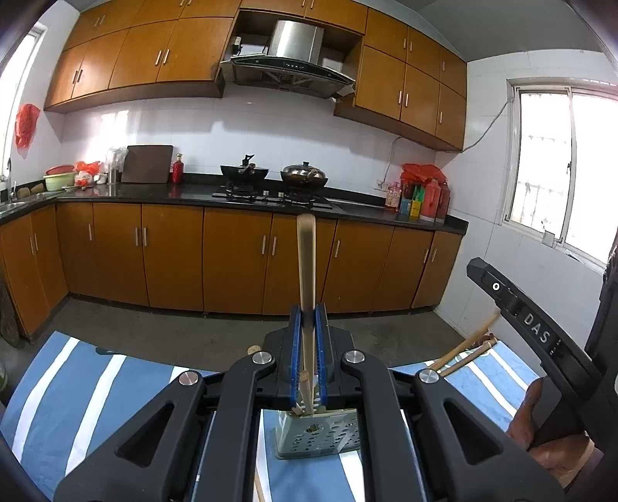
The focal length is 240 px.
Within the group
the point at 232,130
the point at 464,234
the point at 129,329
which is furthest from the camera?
the point at 464,234

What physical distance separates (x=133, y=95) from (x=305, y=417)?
2.02 metres

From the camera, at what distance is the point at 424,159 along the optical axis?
2005 mm

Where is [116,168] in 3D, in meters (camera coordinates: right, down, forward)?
(-1.462, -0.627, 1.299)

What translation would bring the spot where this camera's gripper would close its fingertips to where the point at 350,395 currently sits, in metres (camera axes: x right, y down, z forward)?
(0.013, 0.009, -0.069)

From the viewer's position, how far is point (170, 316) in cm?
131.6

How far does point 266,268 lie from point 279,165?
831 mm

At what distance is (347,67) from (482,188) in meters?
1.43

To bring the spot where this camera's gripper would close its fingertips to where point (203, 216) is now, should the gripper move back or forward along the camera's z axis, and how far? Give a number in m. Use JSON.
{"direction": "forward", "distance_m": 1.050}

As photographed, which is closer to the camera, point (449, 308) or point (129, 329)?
point (129, 329)

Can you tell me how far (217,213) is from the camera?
1195mm

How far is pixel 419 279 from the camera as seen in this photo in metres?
1.72

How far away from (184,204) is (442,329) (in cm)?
206.1

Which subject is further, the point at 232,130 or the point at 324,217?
the point at 232,130

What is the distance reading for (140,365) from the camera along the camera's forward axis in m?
0.31

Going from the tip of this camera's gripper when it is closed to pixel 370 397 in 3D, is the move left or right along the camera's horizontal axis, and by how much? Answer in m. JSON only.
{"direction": "right", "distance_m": 0.018}

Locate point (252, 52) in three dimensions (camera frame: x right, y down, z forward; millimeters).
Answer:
(-433, -1529, 1329)

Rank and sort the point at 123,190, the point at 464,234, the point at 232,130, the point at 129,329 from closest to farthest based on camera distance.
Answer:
the point at 129,329 < the point at 123,190 < the point at 232,130 < the point at 464,234

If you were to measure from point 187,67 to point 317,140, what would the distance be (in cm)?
112.9

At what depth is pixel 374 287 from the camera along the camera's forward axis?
163.7 cm

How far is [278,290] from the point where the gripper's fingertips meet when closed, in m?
1.35

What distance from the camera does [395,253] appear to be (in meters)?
1.57

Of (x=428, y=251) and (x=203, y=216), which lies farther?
(x=428, y=251)

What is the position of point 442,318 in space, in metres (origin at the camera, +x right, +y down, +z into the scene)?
(1.213, 0.612, 1.859)

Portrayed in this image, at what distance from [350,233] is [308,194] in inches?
15.68

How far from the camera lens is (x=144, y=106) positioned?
127.4cm

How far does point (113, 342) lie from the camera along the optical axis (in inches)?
37.20
